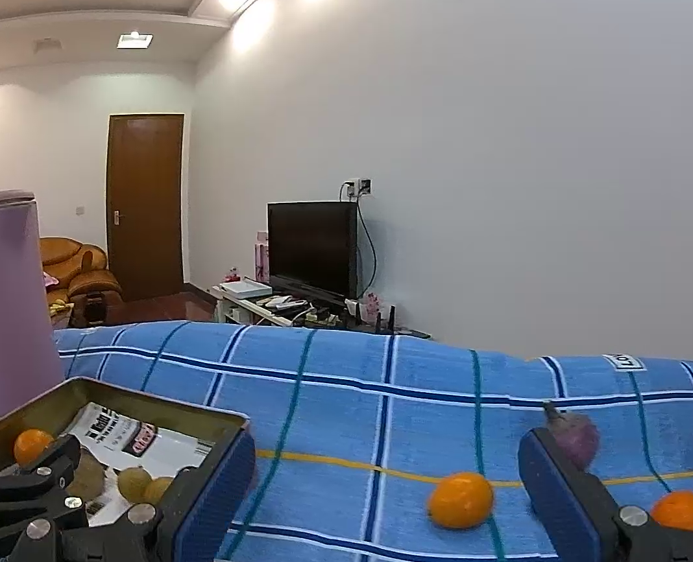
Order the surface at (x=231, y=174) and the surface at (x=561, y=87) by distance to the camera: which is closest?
the surface at (x=561, y=87)

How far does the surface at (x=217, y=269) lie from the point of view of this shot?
3.56 metres

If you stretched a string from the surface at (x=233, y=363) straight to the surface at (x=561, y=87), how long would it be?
1.32 metres

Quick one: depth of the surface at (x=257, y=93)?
2.75 metres

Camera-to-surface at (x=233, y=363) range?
0.37 metres

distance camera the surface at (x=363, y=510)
0.22 metres

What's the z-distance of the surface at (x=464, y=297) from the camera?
1.50 metres

